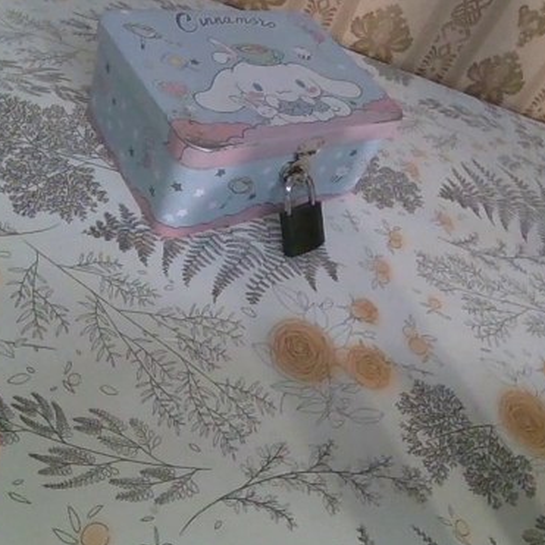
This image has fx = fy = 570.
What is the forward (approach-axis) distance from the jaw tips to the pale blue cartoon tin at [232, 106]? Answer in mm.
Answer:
Estimated 251 mm.
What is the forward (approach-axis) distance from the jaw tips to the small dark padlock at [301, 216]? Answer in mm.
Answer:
Estimated 254 mm.
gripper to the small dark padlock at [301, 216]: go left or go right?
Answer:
That's right.
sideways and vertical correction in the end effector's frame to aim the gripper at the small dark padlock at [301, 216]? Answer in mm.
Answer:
Move 19 mm right and 90 mm down.
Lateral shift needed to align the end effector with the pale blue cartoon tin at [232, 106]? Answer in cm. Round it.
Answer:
Around 2 cm left.
